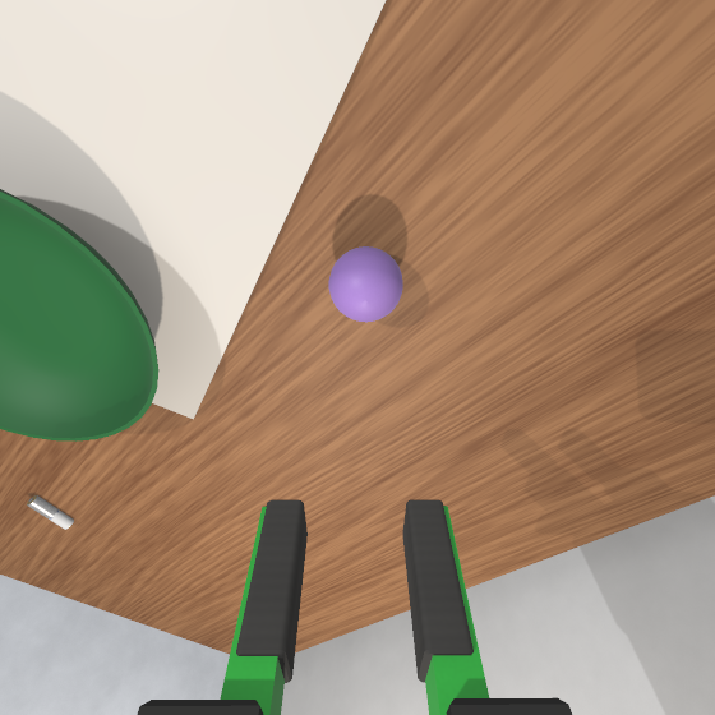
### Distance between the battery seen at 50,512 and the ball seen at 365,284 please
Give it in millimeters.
Around 395 mm.

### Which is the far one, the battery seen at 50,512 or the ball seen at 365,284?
The battery.

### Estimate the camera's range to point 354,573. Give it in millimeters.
Around 438 mm.

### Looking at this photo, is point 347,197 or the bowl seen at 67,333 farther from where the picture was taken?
The bowl seen at 67,333.

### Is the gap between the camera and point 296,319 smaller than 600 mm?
Yes.

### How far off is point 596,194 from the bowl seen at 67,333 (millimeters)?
Around 322 mm.

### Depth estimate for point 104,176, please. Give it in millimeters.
Around 202 mm.

